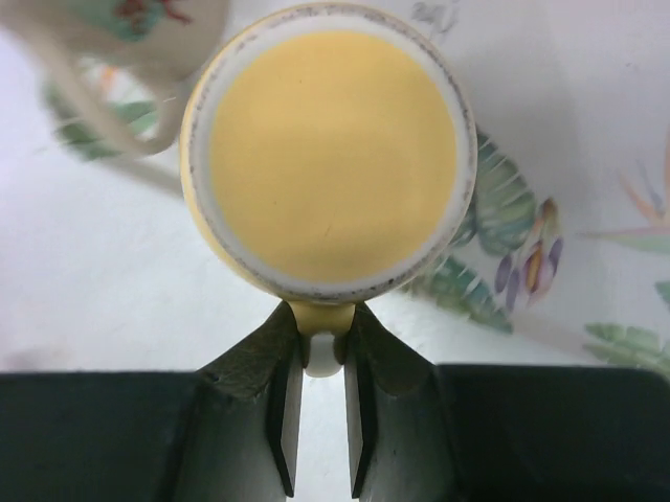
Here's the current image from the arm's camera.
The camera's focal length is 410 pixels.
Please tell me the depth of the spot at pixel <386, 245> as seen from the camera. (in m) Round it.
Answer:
0.08 m
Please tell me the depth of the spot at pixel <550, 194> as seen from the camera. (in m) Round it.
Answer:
0.21 m
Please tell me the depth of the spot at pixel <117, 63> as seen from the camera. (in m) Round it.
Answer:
0.19 m
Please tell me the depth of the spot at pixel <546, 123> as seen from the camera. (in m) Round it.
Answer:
0.20 m
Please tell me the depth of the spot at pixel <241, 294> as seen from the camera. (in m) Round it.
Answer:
0.26 m
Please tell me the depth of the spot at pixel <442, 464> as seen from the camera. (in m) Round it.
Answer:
0.03 m
